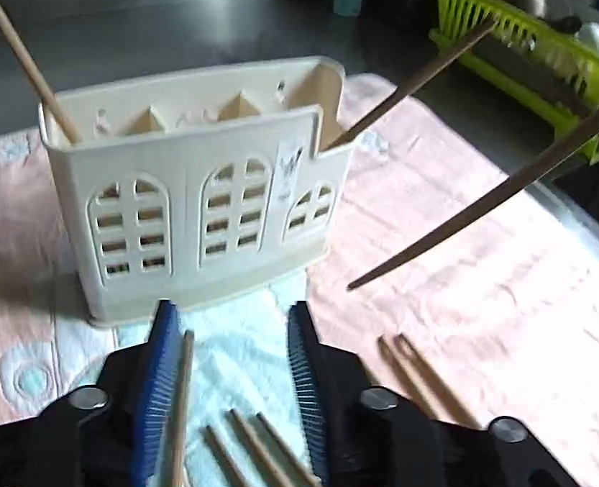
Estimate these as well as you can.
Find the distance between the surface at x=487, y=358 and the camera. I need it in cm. Roughly 31.1 cm
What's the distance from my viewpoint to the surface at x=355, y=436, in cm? Roughly 7.6 cm
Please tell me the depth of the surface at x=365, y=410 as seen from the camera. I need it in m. Roughly 0.078 m
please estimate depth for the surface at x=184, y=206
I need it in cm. Roughly 23.4 cm
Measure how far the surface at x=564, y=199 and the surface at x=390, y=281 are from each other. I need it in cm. Roughly 35.9 cm
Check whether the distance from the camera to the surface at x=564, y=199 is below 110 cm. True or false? True
